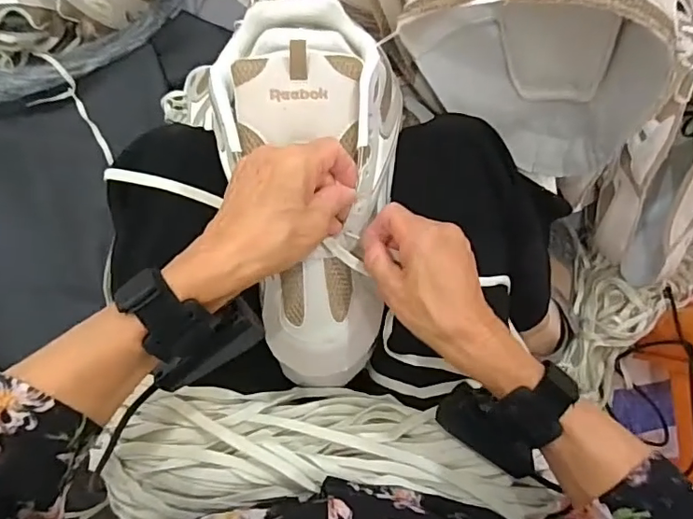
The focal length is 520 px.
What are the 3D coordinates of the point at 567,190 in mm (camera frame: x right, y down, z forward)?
(258, -80, 598)

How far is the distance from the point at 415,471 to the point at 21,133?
0.66 metres

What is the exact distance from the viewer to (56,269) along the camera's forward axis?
0.73 m

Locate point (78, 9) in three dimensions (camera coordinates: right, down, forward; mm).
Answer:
(-339, -317, 681)

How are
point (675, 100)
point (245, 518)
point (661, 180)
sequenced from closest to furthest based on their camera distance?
point (245, 518) < point (675, 100) < point (661, 180)

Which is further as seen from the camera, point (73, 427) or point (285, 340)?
point (285, 340)

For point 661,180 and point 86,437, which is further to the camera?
point 661,180

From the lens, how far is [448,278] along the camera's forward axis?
326 mm

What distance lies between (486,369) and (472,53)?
0.860ft

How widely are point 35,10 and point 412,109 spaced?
0.52m

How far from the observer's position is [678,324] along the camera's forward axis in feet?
2.03

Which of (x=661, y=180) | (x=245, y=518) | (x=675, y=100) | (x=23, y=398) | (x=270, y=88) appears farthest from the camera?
(x=661, y=180)

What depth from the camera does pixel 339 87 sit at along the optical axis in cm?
35.3

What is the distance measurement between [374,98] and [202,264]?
16.7 cm

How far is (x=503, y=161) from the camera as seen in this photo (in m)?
0.43

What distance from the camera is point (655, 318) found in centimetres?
66.0

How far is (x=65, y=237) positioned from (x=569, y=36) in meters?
0.67

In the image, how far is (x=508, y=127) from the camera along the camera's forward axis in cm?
48.7

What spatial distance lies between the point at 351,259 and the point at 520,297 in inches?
9.04

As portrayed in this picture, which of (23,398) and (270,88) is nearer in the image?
(23,398)

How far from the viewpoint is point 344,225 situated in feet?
1.23

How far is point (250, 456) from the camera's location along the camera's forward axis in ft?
1.21

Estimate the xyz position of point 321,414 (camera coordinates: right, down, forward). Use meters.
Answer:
(-0.020, 0.124, 0.412)
